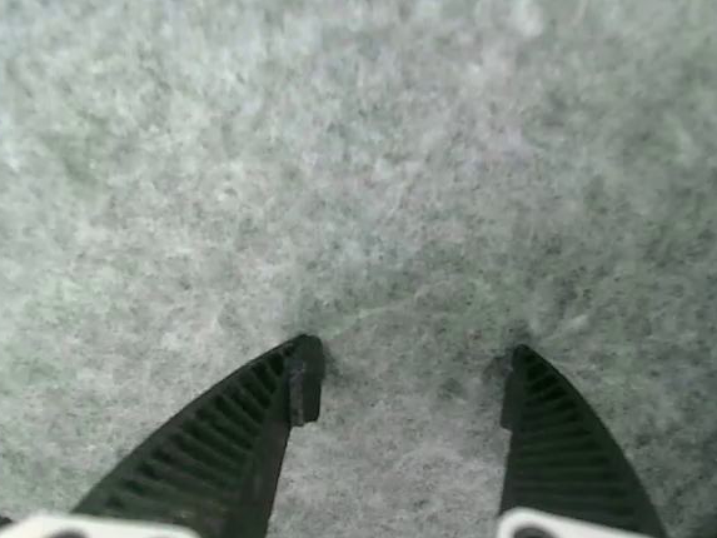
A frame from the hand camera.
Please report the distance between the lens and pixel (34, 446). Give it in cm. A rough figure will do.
16 cm

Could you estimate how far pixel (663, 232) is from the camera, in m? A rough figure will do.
0.12 m

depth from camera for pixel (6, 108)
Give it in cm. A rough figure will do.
12 cm

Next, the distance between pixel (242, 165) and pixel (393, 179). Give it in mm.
33 mm

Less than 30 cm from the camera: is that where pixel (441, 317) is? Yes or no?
Yes

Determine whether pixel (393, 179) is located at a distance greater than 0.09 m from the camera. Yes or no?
Yes

